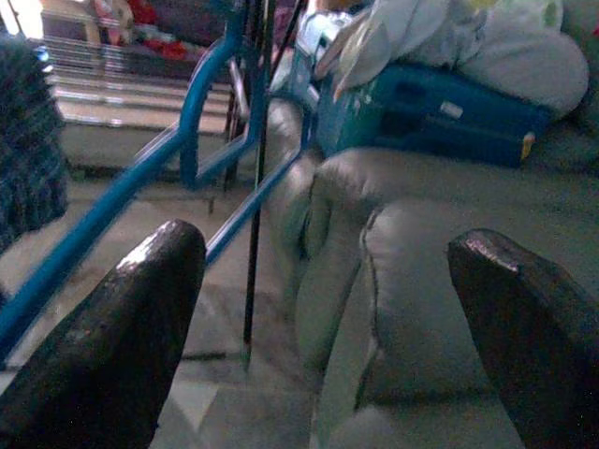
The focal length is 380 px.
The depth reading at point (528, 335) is 2.7 inches.
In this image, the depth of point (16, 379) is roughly 2.2 inches.
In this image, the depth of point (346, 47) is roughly 26.3 inches.
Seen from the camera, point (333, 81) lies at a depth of 29.6 inches.
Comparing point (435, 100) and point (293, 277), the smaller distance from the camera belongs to point (435, 100).
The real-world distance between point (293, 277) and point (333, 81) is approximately 17.2 inches.
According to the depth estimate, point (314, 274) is 29.5 inches from the camera.
